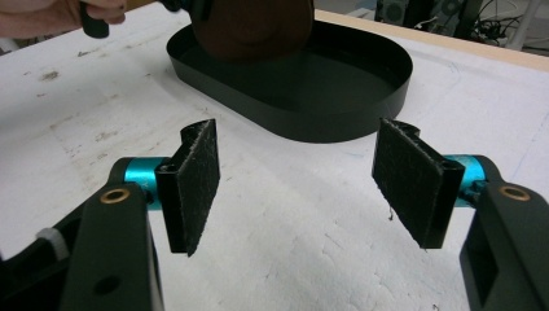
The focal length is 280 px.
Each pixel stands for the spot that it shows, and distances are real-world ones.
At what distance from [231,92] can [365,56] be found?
0.516 ft

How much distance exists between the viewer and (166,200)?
74 millimetres

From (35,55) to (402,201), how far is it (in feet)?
1.963

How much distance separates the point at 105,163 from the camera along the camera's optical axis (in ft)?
0.797

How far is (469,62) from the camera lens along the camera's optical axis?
284mm

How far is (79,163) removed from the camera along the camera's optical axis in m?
0.248

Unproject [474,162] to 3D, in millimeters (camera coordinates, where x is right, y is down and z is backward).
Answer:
(58, 2, -81)

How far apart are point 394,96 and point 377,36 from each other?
0.103 m

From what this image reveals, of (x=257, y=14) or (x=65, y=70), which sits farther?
(x=65, y=70)

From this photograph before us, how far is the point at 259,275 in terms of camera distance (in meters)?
0.158

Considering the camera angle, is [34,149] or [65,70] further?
[65,70]

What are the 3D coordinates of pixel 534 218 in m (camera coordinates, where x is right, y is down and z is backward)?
(0.057, 0.014, -0.061)

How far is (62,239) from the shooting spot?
6.7 cm

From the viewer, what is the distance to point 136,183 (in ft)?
0.255

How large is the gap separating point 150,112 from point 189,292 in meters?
0.199

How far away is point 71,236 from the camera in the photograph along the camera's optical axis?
0.224ft

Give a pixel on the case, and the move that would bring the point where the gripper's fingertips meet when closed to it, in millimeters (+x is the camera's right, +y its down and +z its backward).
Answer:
[253,30], offset (-27, -113, -128)

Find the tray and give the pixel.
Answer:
[363, 103]

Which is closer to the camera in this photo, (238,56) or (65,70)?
(238,56)
